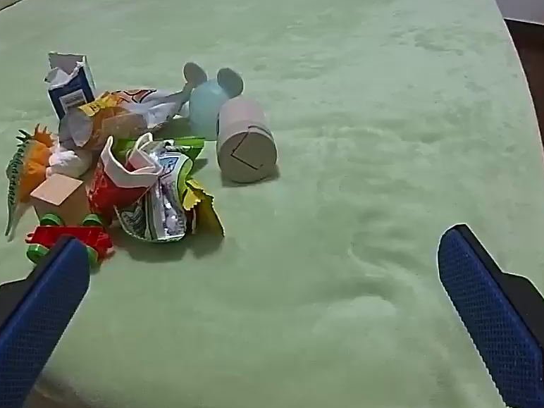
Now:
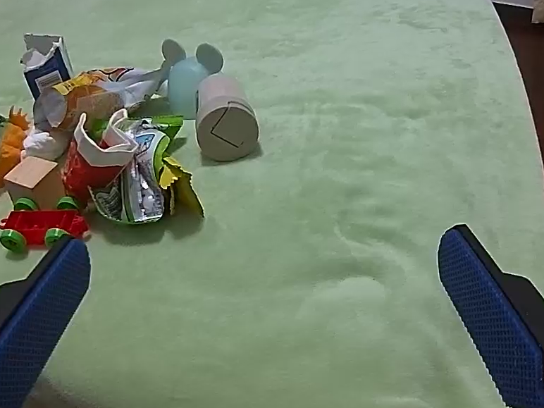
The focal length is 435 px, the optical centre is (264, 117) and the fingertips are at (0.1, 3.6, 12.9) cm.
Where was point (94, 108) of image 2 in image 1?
[118, 129]
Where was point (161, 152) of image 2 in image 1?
[185, 175]
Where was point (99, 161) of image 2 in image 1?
[125, 182]
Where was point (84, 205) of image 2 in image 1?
[109, 222]
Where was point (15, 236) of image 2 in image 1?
[42, 250]
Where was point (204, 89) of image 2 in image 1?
[225, 112]
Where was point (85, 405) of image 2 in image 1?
out of view
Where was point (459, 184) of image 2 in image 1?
[471, 208]
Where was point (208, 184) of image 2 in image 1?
[229, 205]
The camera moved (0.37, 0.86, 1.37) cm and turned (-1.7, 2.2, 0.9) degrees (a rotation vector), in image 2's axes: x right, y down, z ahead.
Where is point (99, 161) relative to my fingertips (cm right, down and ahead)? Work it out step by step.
Match in image 1: (125, 182)
Lens distortion: too large to triangulate
Estimated depth ≈ 26.2 cm
Right of the camera ≈ -10.5 cm
Down from the camera ≈ 2.8 cm
Offset = (right, down, depth) − fingertips = (-10.5, 2.8, 26.2) − (0.1, 3.6, 12.9) = (-10.6, -0.8, 13.3) cm
Would closing now pinch that exact spot? no
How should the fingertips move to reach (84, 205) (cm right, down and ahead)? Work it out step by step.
Match in image 1: (109, 222)
Lens distortion: too large to triangulate
Estimated depth ≈ 29.2 cm
Right of the camera ≈ -13.1 cm
Down from the camera ≈ 6.4 cm
Offset = (right, down, depth) − fingertips = (-13.1, 6.4, 29.2) − (0.1, 3.6, 12.9) = (-13.2, 2.8, 16.3) cm
Would closing now pinch that exact spot? no
